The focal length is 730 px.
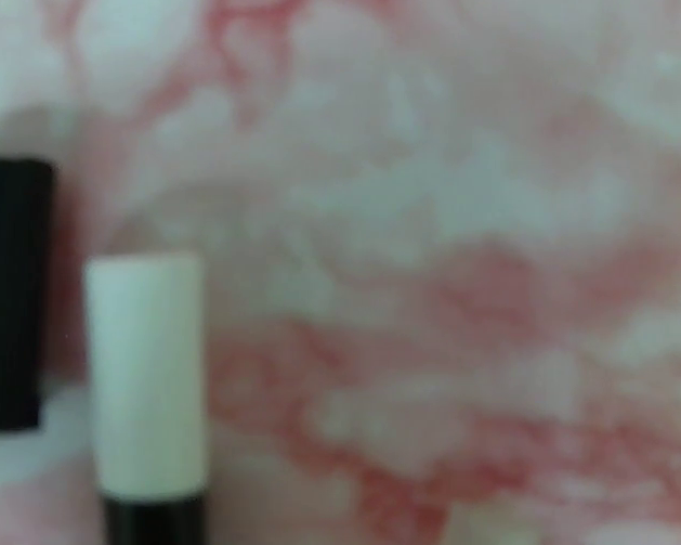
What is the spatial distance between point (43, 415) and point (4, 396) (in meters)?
0.012

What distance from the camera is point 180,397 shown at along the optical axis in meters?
0.090

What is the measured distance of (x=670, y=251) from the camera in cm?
11.0

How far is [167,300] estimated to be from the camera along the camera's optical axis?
0.089m

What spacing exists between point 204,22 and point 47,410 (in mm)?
62

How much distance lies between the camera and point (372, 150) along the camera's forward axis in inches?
4.11

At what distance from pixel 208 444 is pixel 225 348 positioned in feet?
0.047

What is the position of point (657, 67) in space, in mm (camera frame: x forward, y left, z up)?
(110, -56, 34)

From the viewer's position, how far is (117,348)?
0.088 m

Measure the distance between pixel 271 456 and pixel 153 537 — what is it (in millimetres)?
22

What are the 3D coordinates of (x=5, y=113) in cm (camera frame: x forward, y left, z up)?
(9.8, 4.9, 2.5)

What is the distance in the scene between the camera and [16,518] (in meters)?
0.099

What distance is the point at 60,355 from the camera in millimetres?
99

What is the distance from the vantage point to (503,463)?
0.107m

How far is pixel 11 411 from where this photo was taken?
8.8 cm

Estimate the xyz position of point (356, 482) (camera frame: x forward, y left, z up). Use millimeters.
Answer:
(105, -3, -31)

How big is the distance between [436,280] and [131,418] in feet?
0.156
